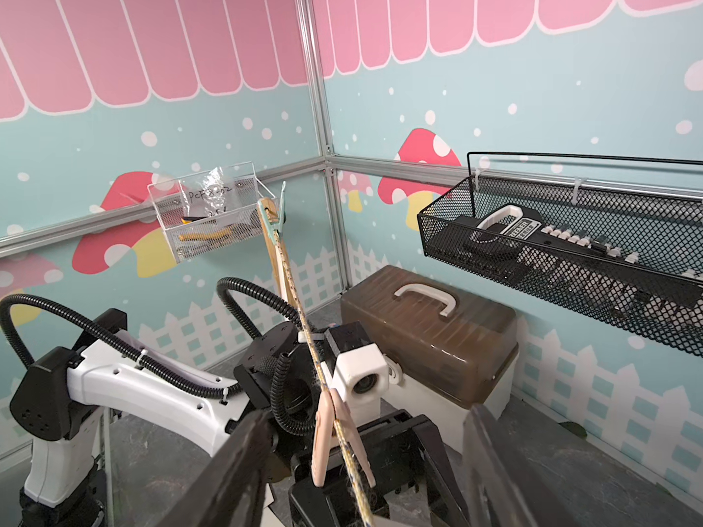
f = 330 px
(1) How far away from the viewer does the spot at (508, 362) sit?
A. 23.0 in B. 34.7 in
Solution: A.
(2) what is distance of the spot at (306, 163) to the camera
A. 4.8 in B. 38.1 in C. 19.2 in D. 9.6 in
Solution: B.
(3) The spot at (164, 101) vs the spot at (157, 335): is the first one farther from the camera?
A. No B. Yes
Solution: A.
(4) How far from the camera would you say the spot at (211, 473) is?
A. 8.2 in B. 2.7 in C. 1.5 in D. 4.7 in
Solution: B.
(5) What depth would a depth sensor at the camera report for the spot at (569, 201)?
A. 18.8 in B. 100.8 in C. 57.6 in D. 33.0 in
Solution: A.
